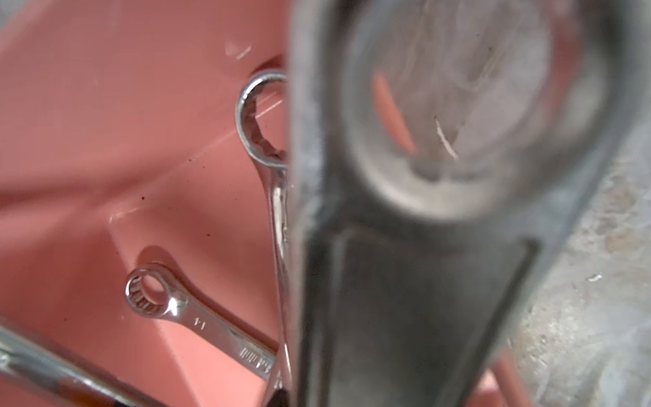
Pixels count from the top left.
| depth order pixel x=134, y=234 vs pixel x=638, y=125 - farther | Pixel x=134, y=234 |
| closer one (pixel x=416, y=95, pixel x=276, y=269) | Pixel x=416, y=95 |
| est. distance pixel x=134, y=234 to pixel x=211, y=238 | 0.039 m |
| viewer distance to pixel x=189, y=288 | 0.164 m |
